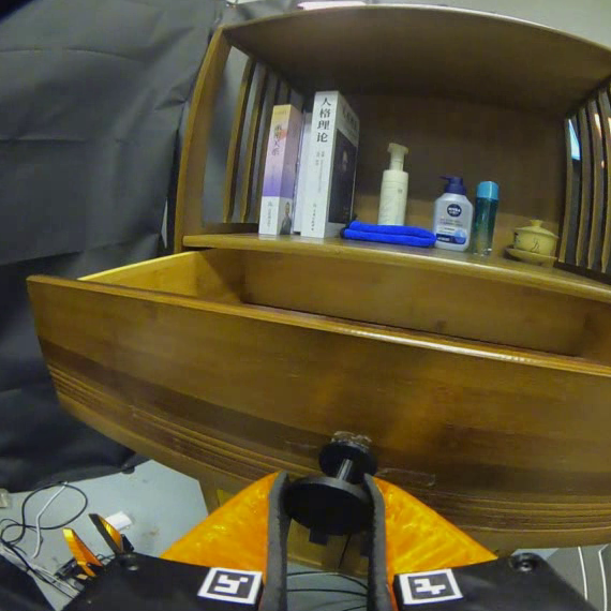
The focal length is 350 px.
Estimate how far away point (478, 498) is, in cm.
14.7
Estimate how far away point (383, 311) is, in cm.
38.1
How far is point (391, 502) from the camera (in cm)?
11.1
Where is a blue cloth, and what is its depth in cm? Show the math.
Location: (390, 234)
Edge pixels: (344, 228), (434, 239)
Size in the image = sqrt((434 - 344)**2 + (239 - 228)**2) = 91 px
True size ~ 12.3 cm
Depth = focal length * true size / size in the image = 350 * 12.3 / 91 = 47.3 cm
